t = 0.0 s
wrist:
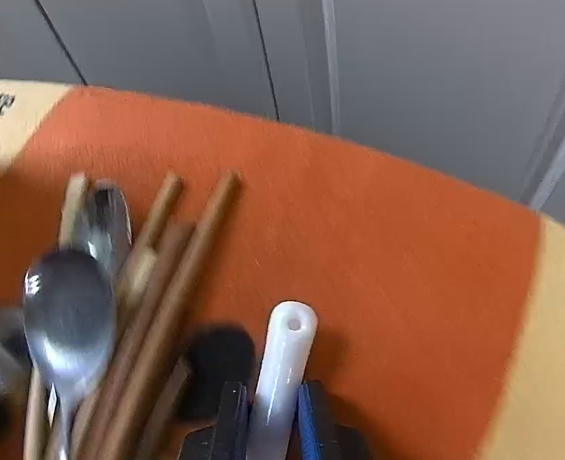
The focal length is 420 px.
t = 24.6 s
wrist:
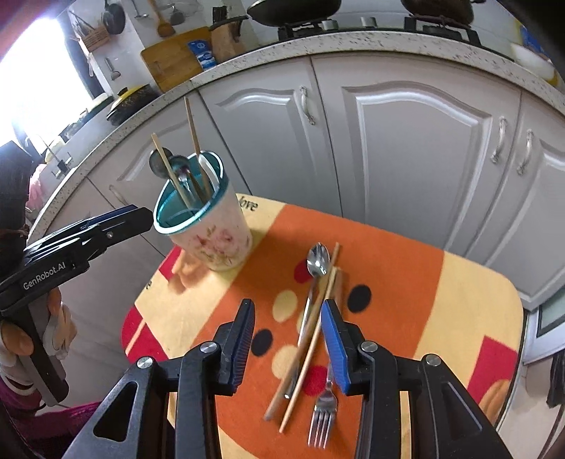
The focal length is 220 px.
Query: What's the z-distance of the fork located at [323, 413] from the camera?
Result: 17.7cm
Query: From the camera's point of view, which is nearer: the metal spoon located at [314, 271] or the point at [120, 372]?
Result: the metal spoon located at [314, 271]
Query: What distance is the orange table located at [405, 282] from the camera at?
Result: 23.4cm
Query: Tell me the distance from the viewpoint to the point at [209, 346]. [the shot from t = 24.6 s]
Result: 7.4cm
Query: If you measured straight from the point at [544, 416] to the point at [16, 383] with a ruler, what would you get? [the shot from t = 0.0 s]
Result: 18.8cm
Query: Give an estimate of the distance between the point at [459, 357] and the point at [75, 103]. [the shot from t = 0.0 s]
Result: 23.7cm
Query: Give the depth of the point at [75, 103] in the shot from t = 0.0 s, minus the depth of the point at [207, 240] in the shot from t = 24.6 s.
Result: -3.7cm
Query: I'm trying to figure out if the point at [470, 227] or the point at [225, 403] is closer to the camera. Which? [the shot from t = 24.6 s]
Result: the point at [225, 403]
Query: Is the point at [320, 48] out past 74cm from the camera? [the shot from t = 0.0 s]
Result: no
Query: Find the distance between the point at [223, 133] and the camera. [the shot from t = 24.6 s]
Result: 71.6cm
